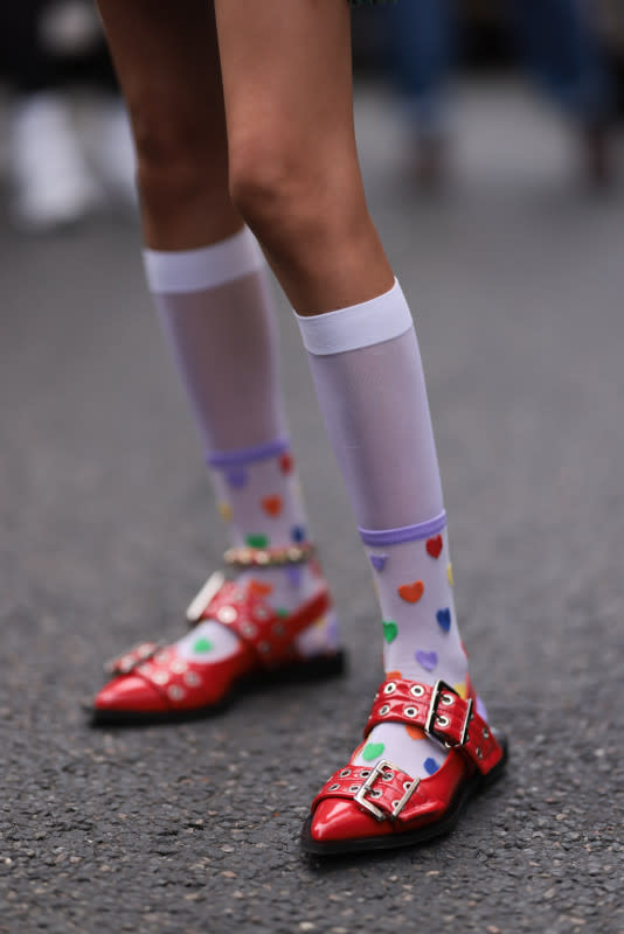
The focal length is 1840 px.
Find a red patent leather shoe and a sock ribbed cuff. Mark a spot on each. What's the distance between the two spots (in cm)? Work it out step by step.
Red patent leather shoe: pixel (217, 681), depth ≈ 155.8 cm
Sock ribbed cuff: pixel (356, 325), depth ≈ 130.8 cm
Difference in the image plane ≈ 30.3 cm
Depth difference = 155.8 - 130.8 = 25.0 cm
Distance = √(difference in the image plane² + depth difference²) = √(30.3² + 25.0²) = 39.3 cm
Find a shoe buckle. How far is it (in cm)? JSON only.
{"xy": [443, 720], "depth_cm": 136.4}
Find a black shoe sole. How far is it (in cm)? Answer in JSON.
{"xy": [237, 690], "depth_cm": 158.7}
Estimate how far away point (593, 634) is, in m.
1.675
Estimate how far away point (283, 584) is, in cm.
158.8
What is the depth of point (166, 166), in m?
1.473
